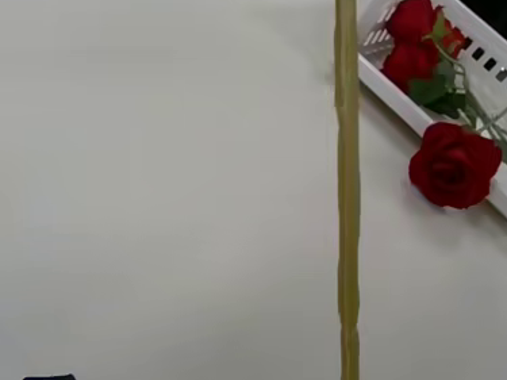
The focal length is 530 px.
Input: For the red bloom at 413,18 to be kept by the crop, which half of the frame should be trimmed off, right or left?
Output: left
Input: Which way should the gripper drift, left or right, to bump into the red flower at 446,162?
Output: right
